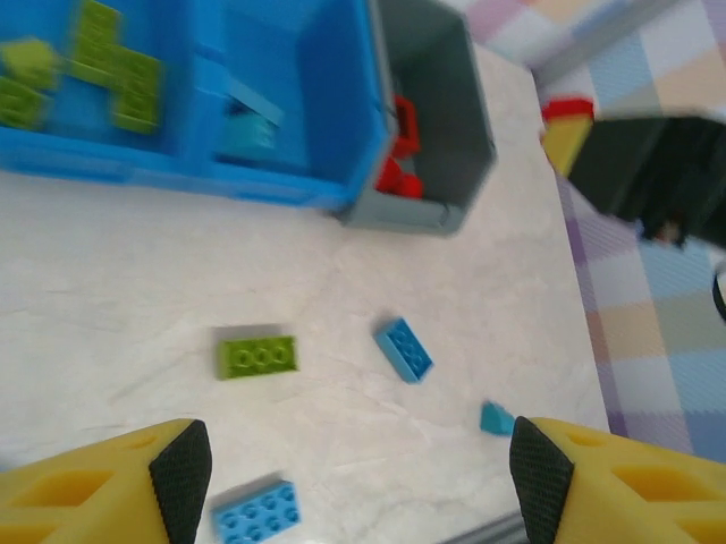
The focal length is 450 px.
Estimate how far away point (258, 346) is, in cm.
37.0
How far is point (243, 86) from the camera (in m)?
0.405
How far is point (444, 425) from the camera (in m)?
0.489
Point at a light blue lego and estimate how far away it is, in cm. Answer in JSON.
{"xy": [263, 515], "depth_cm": 33.8}
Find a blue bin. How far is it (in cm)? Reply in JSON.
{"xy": [303, 53], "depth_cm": 48.8}
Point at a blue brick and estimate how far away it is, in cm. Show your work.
Position in the image: (397, 340)
Endpoints: (391, 362), (419, 342)
Size in pixels = √((419 − 391)² + (362 − 342)²) = 34 px
Physical size ≈ 3.7 cm
Distance from the camera = focal length × physical size ÷ size in pixels = 450 × 3.7 ÷ 34 = 49.0 cm
